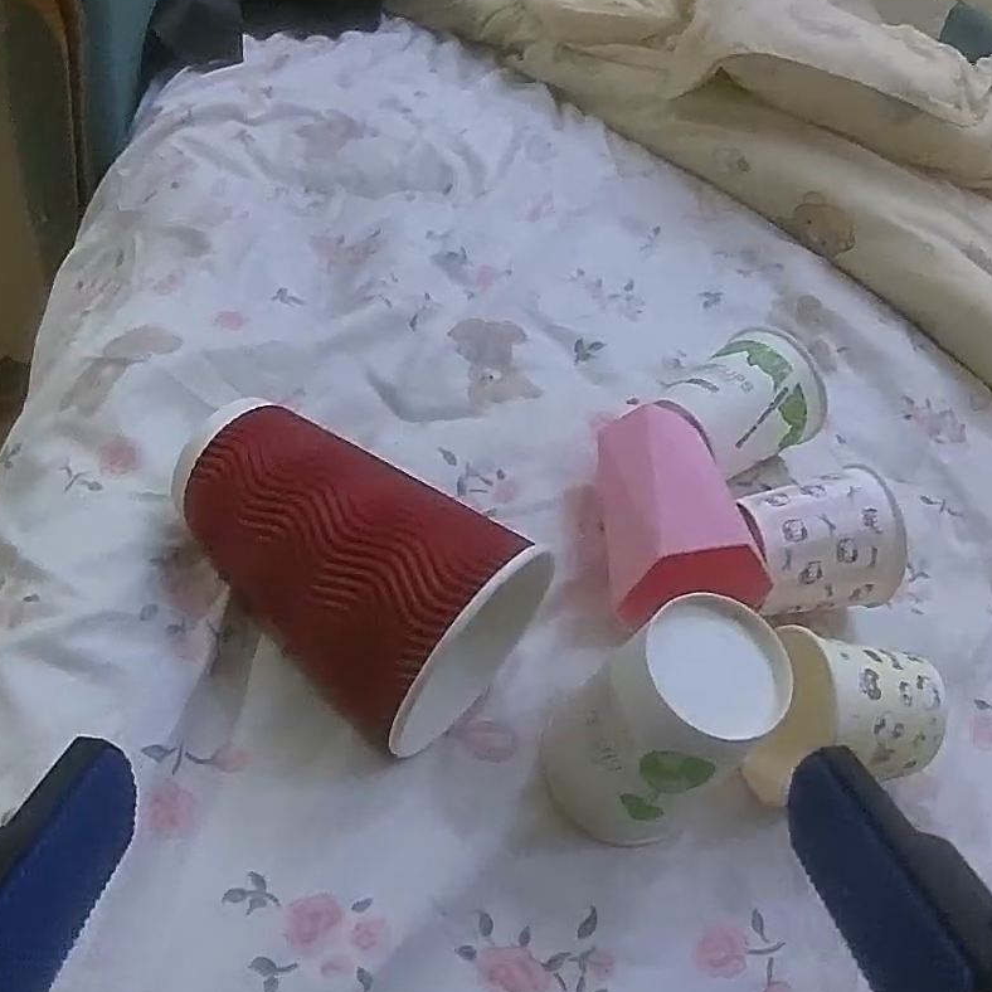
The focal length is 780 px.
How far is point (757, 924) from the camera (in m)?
0.25
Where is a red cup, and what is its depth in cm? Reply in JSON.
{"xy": [355, 562], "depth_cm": 23.7}
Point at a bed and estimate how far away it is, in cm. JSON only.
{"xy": [404, 977], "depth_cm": 21.5}
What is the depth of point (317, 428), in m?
0.28
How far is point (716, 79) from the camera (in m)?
0.57
